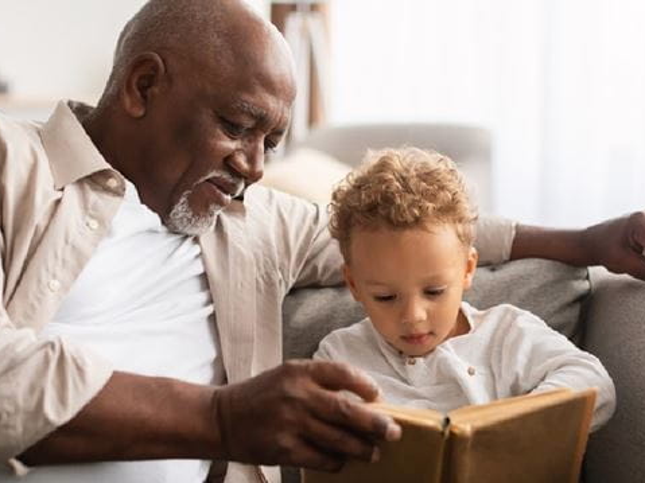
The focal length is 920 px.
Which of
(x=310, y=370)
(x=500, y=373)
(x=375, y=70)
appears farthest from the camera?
(x=375, y=70)

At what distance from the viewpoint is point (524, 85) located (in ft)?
11.2

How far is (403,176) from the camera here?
131 centimetres

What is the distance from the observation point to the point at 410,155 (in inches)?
54.7

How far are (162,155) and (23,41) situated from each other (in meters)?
3.08

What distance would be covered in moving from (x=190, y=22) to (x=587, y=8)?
6.94ft

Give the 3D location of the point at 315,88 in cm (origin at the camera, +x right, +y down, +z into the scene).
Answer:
(-3, -69, 414)

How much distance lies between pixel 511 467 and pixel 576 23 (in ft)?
8.02

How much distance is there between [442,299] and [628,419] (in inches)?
15.3

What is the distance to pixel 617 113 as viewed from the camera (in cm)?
309

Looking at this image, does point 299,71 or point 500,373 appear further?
point 299,71

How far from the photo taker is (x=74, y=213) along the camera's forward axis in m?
1.27

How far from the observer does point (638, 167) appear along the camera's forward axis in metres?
3.07

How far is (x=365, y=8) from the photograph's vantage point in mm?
3859

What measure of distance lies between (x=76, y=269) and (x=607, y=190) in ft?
7.68

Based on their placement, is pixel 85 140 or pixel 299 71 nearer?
pixel 85 140

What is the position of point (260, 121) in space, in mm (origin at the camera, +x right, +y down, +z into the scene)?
(-91, -175, 1342)

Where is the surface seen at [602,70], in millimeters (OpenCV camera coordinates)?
(941, -575, 3108)

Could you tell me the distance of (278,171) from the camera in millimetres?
2090

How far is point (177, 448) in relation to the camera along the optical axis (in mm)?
964

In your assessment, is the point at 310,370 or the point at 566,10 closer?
the point at 310,370

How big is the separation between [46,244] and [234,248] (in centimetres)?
33

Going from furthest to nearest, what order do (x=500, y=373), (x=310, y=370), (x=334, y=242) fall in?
(x=334, y=242), (x=500, y=373), (x=310, y=370)
